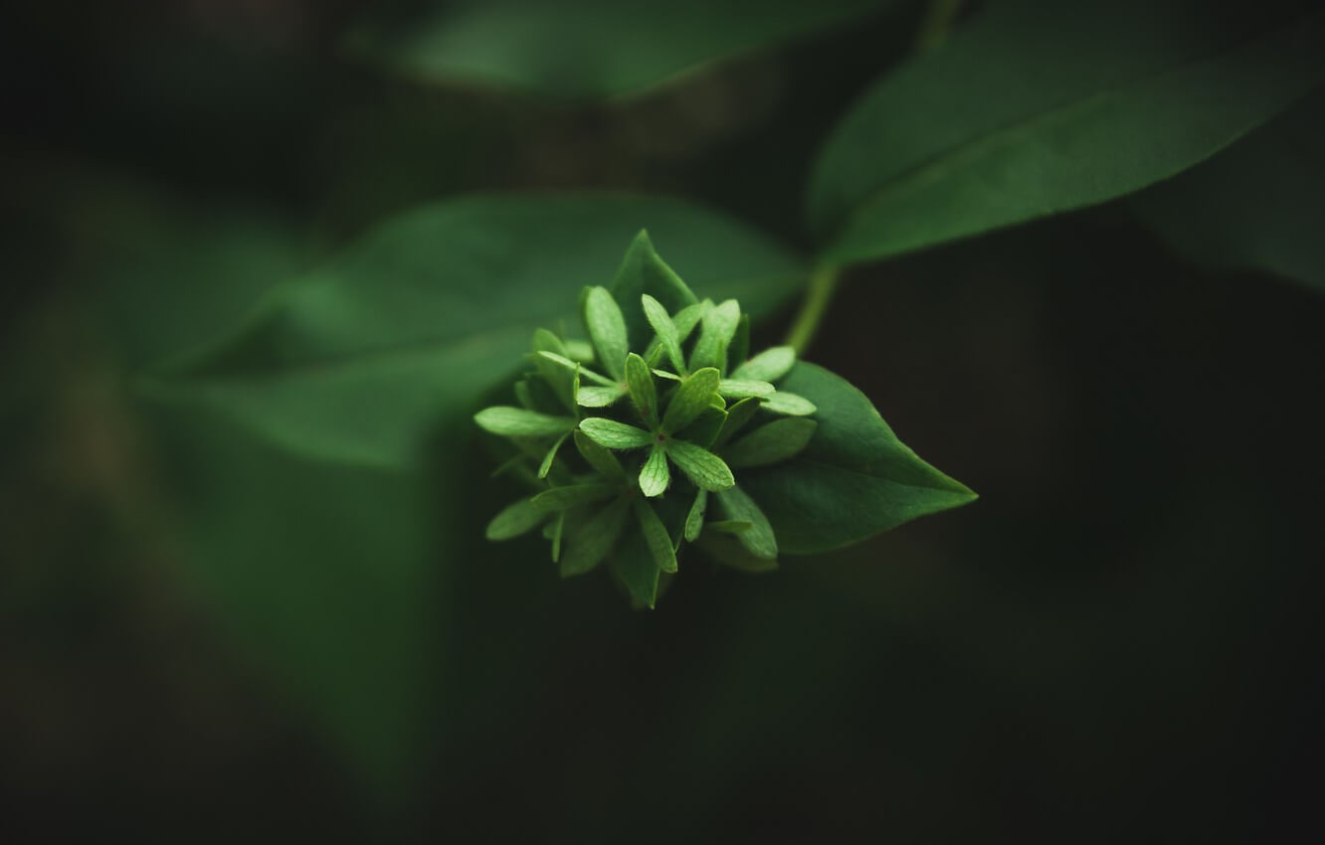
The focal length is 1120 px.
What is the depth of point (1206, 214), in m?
0.089
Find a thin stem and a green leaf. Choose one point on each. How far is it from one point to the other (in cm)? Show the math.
Thin stem: pixel (814, 306), depth ≈ 9.7 cm
Green leaf: pixel (443, 315), depth ≈ 9.8 cm
Difference across the image ≈ 3.2 cm
Depth difference = 9.8 − 9.7 = 0.1 cm
Straight-line distance = √(difference across the image² + depth difference²) = √(3.2² + 0.1²) = 3.2 cm
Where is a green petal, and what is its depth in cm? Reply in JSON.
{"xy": [521, 422], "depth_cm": 7.7}
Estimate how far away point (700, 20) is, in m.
0.109
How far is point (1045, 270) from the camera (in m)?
0.130
